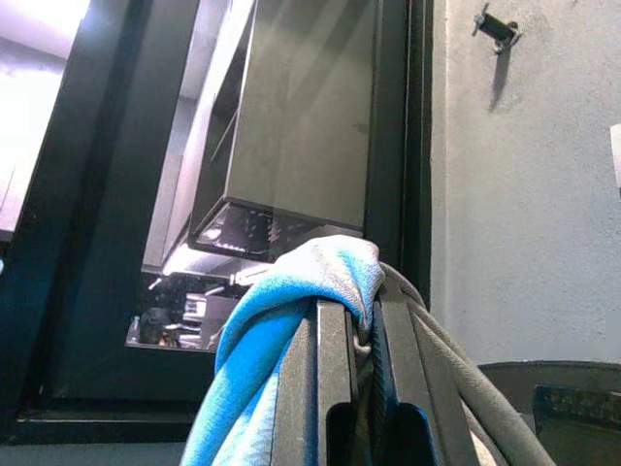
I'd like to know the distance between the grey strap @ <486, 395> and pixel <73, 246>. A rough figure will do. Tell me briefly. 56 cm
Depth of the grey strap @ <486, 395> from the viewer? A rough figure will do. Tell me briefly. Depth: 8 cm.
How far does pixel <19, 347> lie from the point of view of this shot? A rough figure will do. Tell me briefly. Around 46 cm.
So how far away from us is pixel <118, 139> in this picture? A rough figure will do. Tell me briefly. Somewhere near 57 cm.
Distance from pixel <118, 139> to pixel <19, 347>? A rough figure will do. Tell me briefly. roughly 30 cm
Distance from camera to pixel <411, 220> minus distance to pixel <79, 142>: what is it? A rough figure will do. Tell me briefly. By about 26 cm.
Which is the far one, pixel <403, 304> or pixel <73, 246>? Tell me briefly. That would be pixel <73, 246>.
